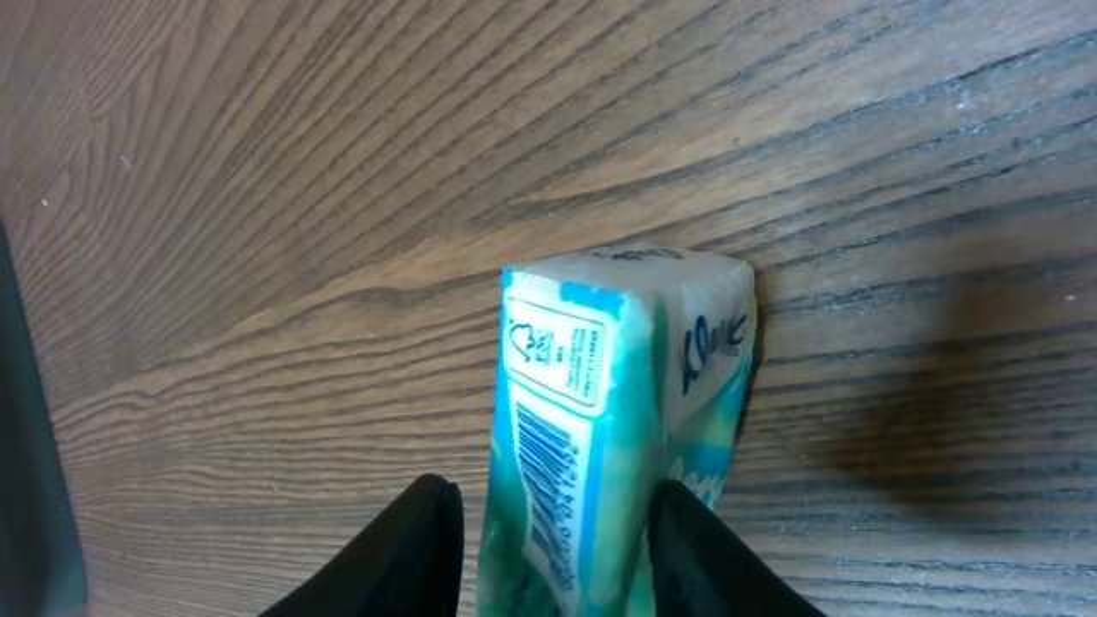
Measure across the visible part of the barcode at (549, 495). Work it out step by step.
Physical size ≈ 2.3 cm
Endpoints: (547, 422), (553, 580)
Size in pixels = sqrt((553 - 547)^2 + (580 - 422)^2) = 158 px
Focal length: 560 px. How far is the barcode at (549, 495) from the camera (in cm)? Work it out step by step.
Depth = focal length * physical size / size in pixels = 560 * 2.3 / 158 = 8.2 cm
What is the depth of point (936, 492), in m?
0.095
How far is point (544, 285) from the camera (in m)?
0.074
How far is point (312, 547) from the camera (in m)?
0.211
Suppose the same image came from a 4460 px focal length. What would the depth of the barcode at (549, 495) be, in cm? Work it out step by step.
Depth = focal length * physical size / size in pixels = 4460 * 2.3 / 158 = 64.9 cm
